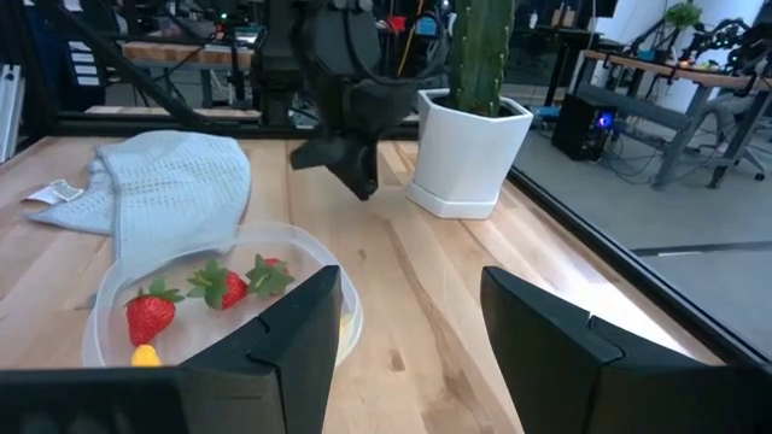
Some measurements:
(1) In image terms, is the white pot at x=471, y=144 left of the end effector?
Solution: no
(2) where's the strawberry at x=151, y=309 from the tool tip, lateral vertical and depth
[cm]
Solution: left 17.6 cm, down 10.5 cm, forward 14.0 cm
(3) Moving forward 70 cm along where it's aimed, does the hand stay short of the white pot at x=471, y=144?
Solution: no
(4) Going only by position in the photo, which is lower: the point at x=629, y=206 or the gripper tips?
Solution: the gripper tips
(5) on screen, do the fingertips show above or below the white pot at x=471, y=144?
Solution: below
